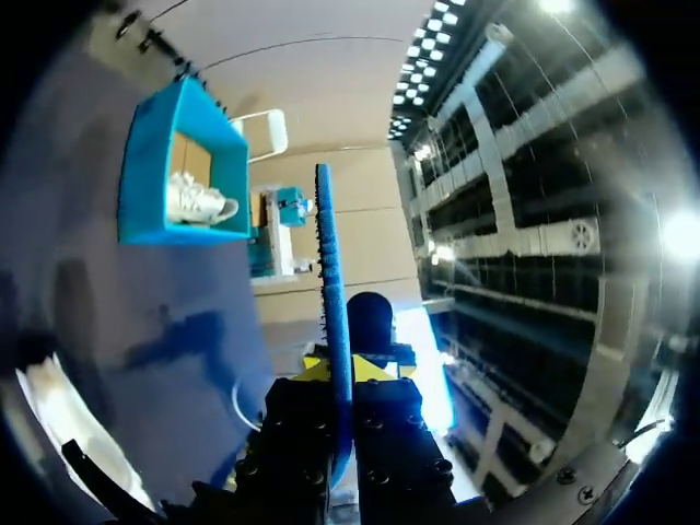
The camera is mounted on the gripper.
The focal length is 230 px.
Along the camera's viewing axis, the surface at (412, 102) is 476.4 cm out.
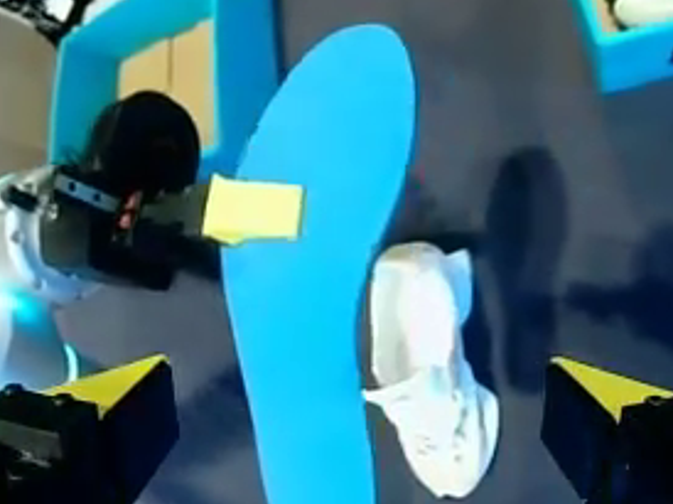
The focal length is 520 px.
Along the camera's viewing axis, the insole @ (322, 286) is 20.4 cm out.
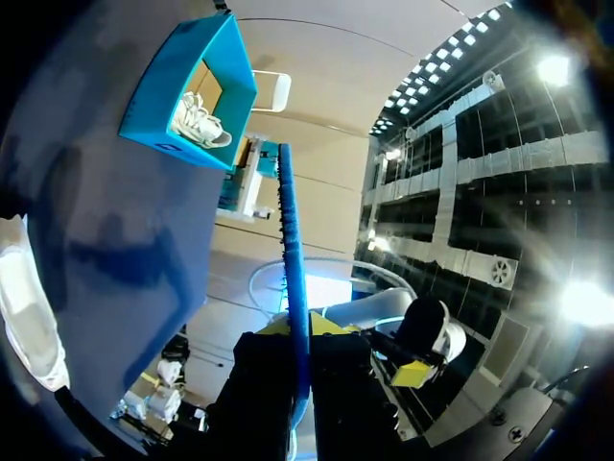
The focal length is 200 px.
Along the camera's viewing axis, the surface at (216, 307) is 206.4 cm out.
